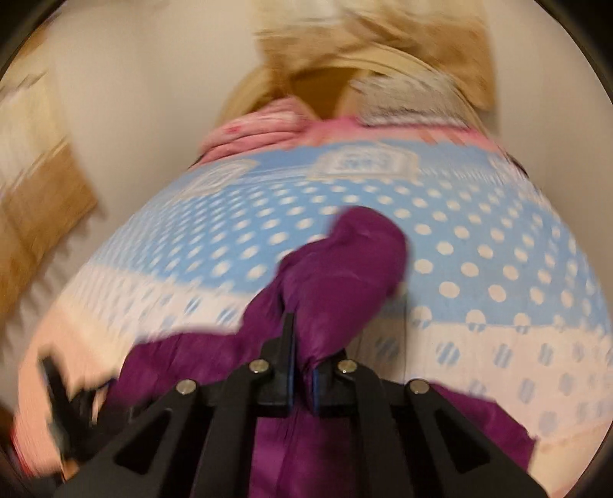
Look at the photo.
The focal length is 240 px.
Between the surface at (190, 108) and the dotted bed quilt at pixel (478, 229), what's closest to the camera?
The dotted bed quilt at pixel (478, 229).
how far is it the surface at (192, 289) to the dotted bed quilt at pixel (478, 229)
I get 50 cm.
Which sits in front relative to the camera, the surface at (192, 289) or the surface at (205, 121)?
Pretty sure it's the surface at (192, 289).
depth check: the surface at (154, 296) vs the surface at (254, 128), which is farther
Looks like the surface at (254, 128).
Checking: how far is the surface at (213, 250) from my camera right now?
43 cm from the camera.
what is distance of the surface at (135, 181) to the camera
The depth is 147 cm.
